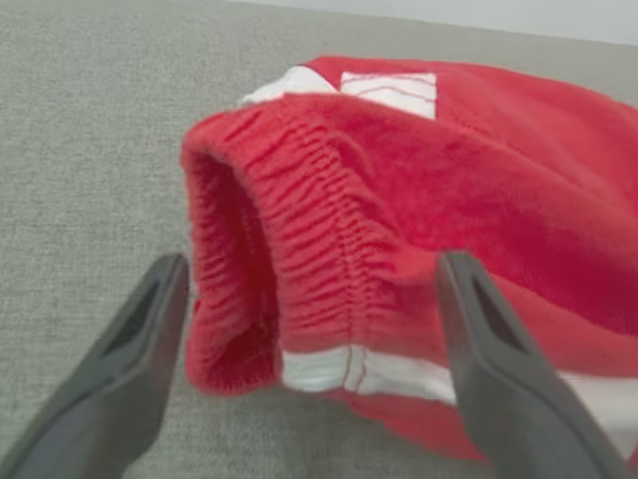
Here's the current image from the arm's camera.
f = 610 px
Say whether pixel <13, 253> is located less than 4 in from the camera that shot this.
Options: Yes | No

No

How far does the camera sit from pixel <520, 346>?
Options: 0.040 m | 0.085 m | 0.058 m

0.085 m

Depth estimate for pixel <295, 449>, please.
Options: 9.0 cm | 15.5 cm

15.5 cm

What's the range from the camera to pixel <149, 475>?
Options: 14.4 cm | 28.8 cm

14.4 cm

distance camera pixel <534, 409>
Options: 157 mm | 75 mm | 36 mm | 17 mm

75 mm

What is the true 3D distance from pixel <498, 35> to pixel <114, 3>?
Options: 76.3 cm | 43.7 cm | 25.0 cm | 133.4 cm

25.0 cm

